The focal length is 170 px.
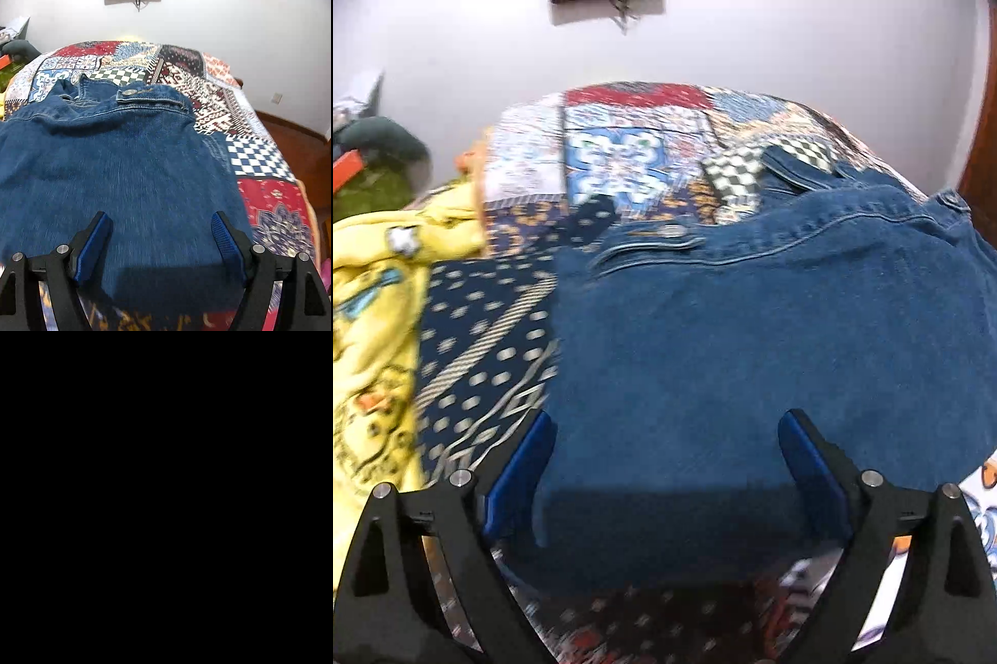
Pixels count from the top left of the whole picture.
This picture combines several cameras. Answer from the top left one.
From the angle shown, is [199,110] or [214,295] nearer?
[214,295]

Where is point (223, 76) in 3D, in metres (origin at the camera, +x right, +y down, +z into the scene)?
(0.180, -0.274, 0.446)

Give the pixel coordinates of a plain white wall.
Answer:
(219, 32)

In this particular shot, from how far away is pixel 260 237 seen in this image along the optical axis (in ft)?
0.473

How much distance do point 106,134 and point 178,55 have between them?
37.4 centimetres

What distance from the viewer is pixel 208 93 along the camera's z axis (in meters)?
0.362

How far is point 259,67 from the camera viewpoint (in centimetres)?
97.0

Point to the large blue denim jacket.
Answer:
(109, 169)

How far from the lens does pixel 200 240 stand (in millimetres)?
111

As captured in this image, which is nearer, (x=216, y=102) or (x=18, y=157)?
(x=18, y=157)

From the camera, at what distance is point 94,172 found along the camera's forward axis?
138mm

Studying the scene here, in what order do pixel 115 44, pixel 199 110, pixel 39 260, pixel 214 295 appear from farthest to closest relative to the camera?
pixel 115 44, pixel 199 110, pixel 214 295, pixel 39 260

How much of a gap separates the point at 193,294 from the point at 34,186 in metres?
0.153

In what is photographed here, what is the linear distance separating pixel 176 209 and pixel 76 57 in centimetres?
53.7

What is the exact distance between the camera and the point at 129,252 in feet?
0.325

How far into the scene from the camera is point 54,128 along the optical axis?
0.152m

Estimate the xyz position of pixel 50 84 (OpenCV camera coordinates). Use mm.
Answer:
(-331, -243, 369)

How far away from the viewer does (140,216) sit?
119 mm

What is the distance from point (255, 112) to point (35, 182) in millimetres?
1517
